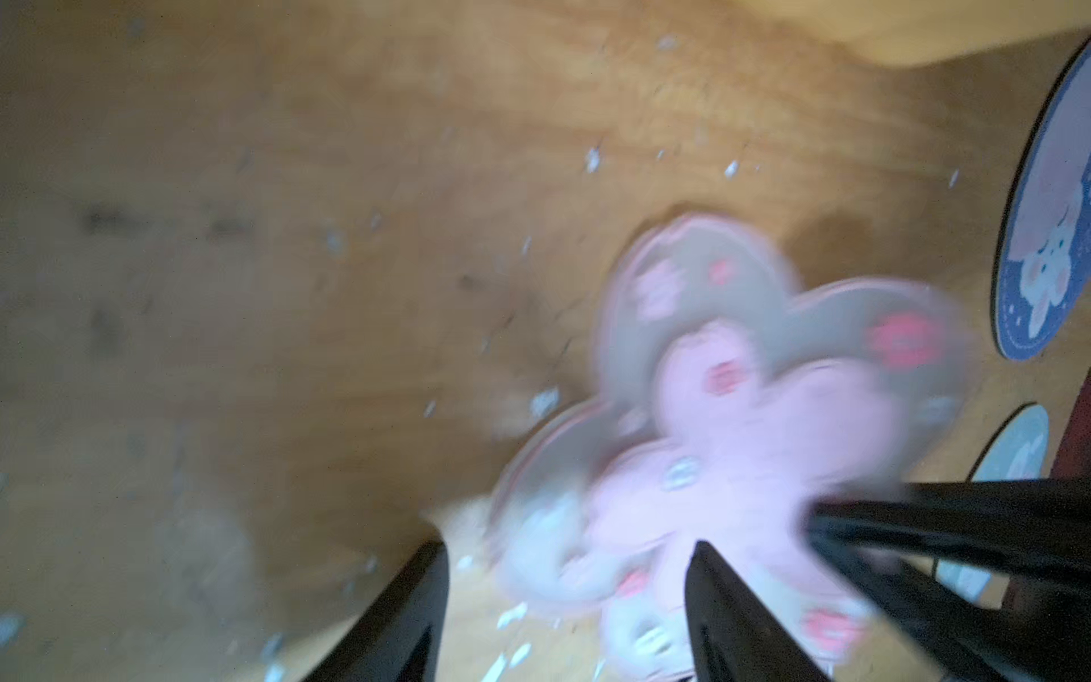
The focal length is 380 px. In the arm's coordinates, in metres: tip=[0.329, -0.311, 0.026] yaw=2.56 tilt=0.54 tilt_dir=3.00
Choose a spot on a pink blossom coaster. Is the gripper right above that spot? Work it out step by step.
Pink blossom coaster: at (774, 396)
Where the gripper would land: (531, 529)
Gap right in the image ≈ 0.088 m
Gap up in the image ≈ 0.022 m
Image right, in the arm's axes = (cos(yaw), sin(yaw)) = (cos(2.56), sin(2.56)) = (-0.836, 0.549)
Image up, in the arm's axes = (-sin(yaw), cos(yaw)) = (-0.549, -0.836)
Move = gap right * image right + gap up * image up = 0.088 * (-0.836, 0.549) + 0.022 * (-0.549, -0.836) = (-0.086, 0.030) m
New position = tip + move = (0.329, -0.311) + (-0.086, 0.030) = (0.243, -0.281) m
Distance to move = sqrt((-0.086)^2 + 0.030^2) = 0.091 m
Lined up (within 0.02 m)? 0.091 >= 0.02, so no
